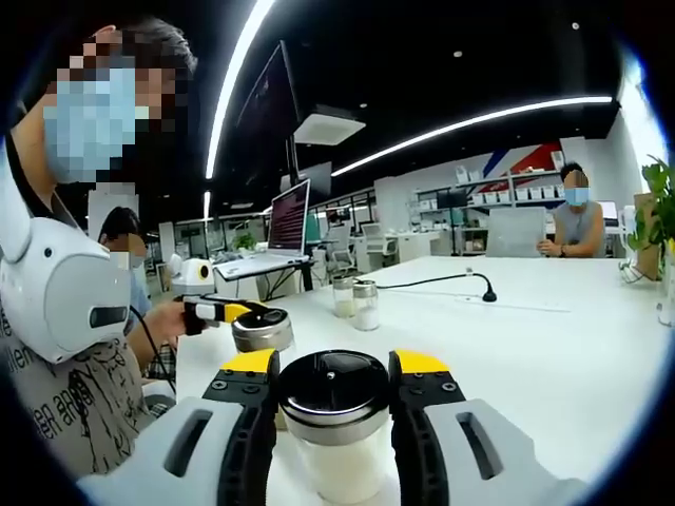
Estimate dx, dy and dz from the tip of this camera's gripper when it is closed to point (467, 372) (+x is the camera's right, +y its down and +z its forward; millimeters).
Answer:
(162, 103, 94)

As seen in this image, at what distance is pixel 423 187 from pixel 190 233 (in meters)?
5.93

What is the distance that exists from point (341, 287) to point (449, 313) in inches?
9.71

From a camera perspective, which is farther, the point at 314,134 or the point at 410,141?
the point at 410,141

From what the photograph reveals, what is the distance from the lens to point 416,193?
5.23m

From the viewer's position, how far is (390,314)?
0.48 m

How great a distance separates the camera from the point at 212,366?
0.991 feet

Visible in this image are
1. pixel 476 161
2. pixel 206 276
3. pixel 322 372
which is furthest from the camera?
pixel 476 161

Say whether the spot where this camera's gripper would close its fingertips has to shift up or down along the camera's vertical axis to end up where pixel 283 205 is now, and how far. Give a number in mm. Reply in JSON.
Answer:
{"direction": "up", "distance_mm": 245}

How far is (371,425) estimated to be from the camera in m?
0.07

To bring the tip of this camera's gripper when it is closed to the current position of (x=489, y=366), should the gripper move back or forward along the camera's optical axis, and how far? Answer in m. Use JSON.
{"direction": "forward", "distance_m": 0.088}

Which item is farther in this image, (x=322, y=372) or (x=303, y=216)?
(x=303, y=216)

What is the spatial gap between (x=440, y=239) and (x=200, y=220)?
17.676 feet

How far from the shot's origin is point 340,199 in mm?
5721

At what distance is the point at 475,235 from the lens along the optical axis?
14.783 feet

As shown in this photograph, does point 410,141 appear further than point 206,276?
Yes

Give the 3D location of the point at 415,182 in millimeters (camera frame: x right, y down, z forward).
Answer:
(2040, -1769, 5239)

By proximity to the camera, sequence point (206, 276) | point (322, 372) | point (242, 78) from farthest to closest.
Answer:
point (242, 78) > point (206, 276) > point (322, 372)

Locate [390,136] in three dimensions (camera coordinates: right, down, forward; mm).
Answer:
(1078, -2243, 3807)

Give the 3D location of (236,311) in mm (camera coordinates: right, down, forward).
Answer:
(-141, 86, 290)

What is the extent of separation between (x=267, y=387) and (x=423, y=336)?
348 millimetres

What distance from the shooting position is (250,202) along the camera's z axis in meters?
5.06

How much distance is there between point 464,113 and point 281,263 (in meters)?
3.99

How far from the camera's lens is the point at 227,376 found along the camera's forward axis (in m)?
0.07

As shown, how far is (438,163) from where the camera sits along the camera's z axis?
4.83 meters

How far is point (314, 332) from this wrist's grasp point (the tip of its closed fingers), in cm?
32.8

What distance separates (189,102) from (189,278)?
118.04 inches
